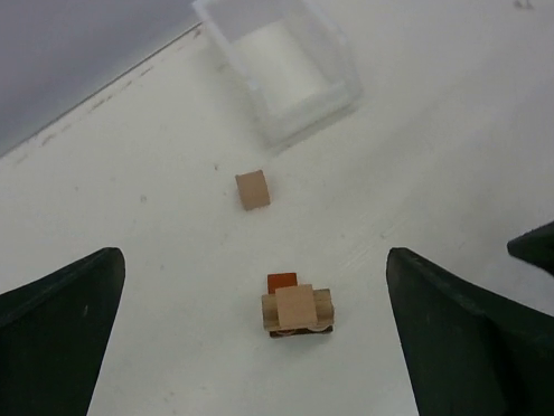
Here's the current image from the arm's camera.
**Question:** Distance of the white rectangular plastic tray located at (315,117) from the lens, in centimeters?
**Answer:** 49.7 cm

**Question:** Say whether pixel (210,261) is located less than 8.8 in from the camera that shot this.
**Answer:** no

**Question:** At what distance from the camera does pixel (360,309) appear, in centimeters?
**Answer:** 44.8 cm

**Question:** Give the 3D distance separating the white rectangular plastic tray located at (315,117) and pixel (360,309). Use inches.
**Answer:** 8.5 in

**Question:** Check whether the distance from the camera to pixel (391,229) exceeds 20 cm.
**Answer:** yes

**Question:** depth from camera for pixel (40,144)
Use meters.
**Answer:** 0.508 m

